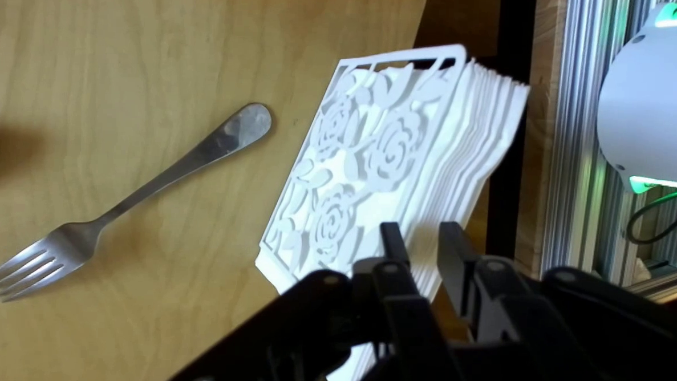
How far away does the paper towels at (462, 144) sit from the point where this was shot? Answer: 17.7 cm.
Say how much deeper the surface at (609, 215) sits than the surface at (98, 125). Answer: 16.9 cm.
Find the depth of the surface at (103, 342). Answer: 30.3 cm.
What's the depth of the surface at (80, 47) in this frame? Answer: 25.7 cm.
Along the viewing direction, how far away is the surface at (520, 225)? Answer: 47.9 cm.
